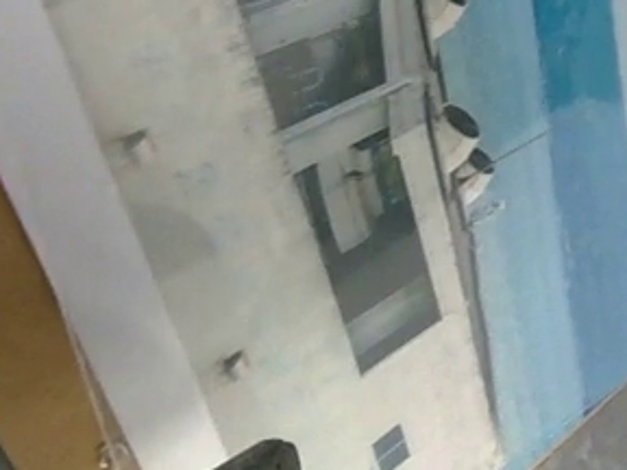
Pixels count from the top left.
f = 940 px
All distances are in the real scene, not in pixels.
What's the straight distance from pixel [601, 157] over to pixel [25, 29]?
133 mm
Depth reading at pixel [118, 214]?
155 mm
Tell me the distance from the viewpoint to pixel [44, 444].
156 mm
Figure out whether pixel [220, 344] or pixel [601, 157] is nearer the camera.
pixel [220, 344]
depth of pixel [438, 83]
186 mm
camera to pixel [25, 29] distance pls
142 mm
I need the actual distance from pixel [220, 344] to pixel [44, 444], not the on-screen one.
32 mm
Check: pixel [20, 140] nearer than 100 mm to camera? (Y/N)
N
